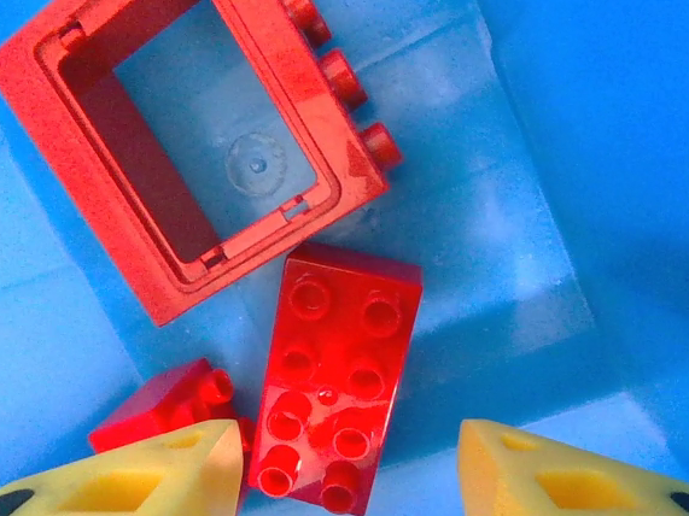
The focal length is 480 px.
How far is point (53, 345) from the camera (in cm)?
11.8
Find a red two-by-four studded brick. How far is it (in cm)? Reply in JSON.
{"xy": [334, 376], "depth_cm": 10.9}
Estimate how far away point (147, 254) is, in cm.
9.7
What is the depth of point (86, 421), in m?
0.117
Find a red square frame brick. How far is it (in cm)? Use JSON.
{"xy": [198, 134], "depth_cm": 12.0}
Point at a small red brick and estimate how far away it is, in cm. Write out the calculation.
Location: (173, 403)
Edges: (109, 415), (232, 385)
Span in the image = sqrt((232 - 109)**2 + (415 - 385)**2) = 127 px
Actual span ~ 3.1 cm
Depth = focal length * actual span / span in the image = 480 * 3.1 / 127 = 11.7 cm
